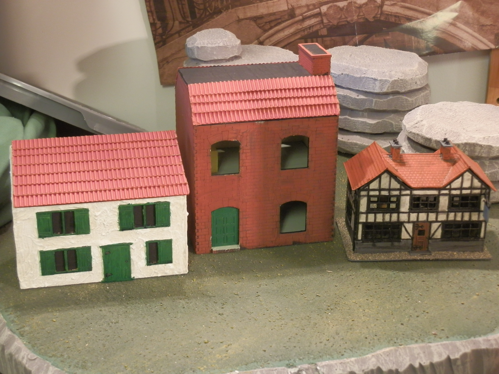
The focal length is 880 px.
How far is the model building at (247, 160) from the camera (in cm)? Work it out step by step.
Endpoints: (300, 44), (300, 243)
True size ≈ 18.4 cm
Apparent size = 243 - 44 = 199 px
Distance from the camera = focal length × true size / apparent size = 880 × 18.4 / 199 = 81.4 cm
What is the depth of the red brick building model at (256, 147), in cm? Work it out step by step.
Endpoints: (300, 44), (300, 242)
True size ≈ 18.3 cm
Apparent size = 242 - 44 = 198 px
Distance from the camera = focal length × true size / apparent size = 880 × 18.3 / 198 = 81.3 cm
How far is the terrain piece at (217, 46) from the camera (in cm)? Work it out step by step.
Endpoints: (185, 47), (240, 41)
True size ≈ 6.4 cm
Apparent size = √((240 - 185)² + (47 - 41)²) = 55 px
Distance from the camera = focal length × true size / apparent size = 880 × 6.4 / 55 = 102.4 cm
